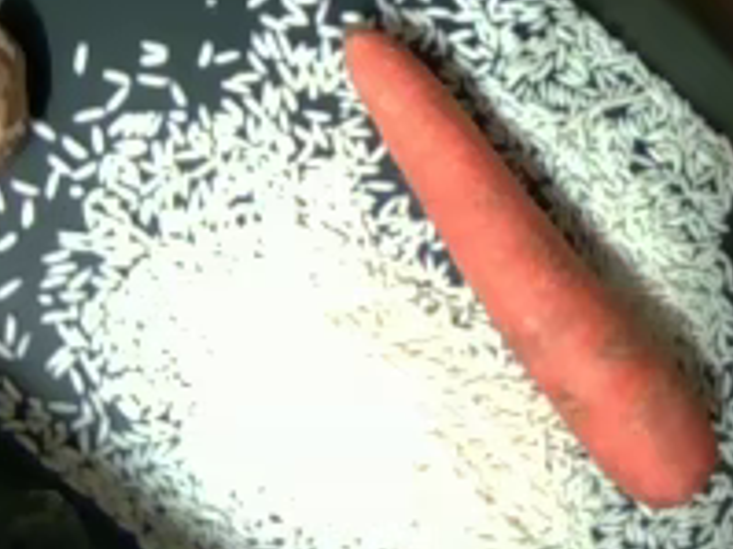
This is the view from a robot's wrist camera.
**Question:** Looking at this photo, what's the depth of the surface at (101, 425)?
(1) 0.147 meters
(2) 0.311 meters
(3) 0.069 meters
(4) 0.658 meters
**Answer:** (2)

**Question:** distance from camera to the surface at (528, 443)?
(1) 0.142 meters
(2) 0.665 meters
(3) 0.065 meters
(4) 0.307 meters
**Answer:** (4)

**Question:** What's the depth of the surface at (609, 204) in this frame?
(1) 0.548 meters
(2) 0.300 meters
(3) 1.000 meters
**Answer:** (2)

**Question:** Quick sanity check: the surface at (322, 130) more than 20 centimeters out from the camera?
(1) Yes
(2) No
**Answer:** (1)

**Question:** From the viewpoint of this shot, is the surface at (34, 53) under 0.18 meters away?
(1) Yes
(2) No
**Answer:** (2)

